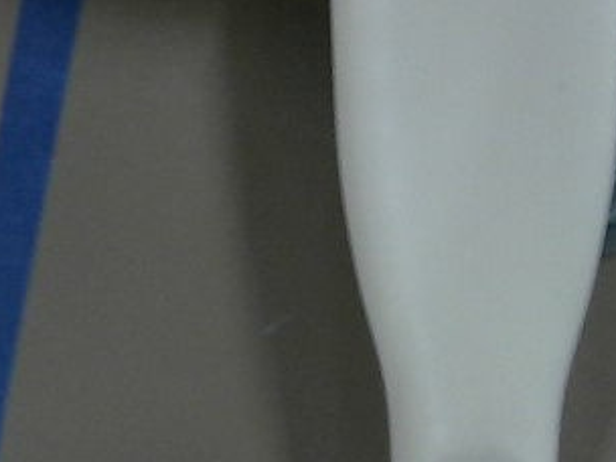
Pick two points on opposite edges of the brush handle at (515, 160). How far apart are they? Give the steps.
Actual size ~ 3.4 cm
Edge pixels: (341, 160), (614, 160)
Size in pixels = 614 - 341 = 273 px
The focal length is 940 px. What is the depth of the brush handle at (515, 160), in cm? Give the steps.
Distance from the camera = focal length * actual size / size in pixels = 940 * 3.4 / 273 = 11.7 cm
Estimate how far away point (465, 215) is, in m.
0.116
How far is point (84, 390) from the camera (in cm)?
16.3
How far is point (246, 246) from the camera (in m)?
0.163
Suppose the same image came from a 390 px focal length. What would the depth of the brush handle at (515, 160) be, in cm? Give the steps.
Distance from the camera = focal length * actual size / size in pixels = 390 * 3.4 / 273 = 4.9 cm
